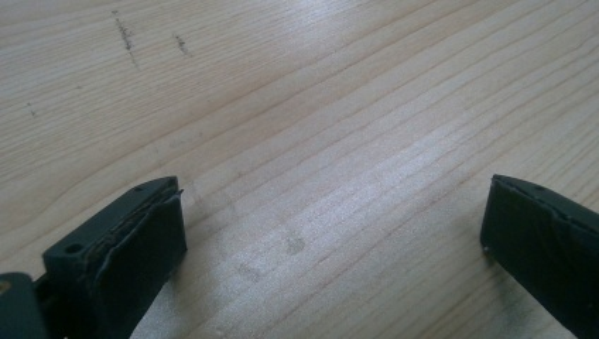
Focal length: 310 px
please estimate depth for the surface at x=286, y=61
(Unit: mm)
Approximately 131 mm.

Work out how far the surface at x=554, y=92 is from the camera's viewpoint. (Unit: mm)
123 mm, roughly.

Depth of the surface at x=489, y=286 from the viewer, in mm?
It's 91 mm away.

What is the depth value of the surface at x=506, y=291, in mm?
I'd estimate 90 mm.

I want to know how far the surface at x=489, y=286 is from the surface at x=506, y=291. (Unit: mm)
My estimate is 5 mm.

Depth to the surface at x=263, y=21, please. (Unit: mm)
That's 142 mm.

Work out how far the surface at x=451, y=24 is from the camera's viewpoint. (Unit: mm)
Maybe 141 mm.

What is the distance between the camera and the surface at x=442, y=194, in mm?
104 mm.

